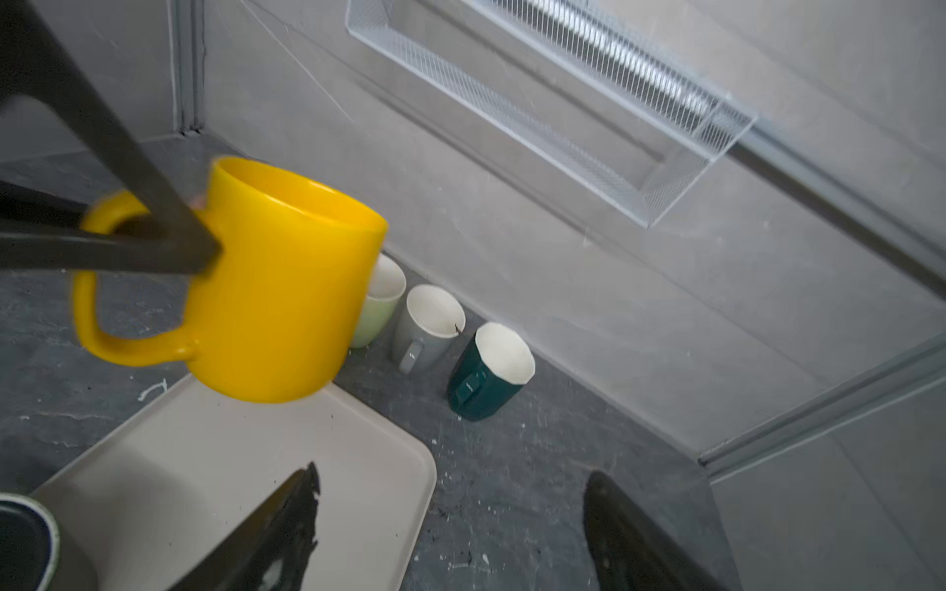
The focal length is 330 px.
Question: Towing the green mug at (379, 312) and the yellow mug at (261, 339) away from the lens together, is the green mug at (379, 312) the trailing one?
Answer: no

Question: Is it false that the yellow mug at (261, 339) sits left of the photo's centre?
Answer: no

Question: To centre the yellow mug at (261, 339) in the photo, should the yellow mug at (261, 339) be slid right or left, as seen from the camera?
Answer: right

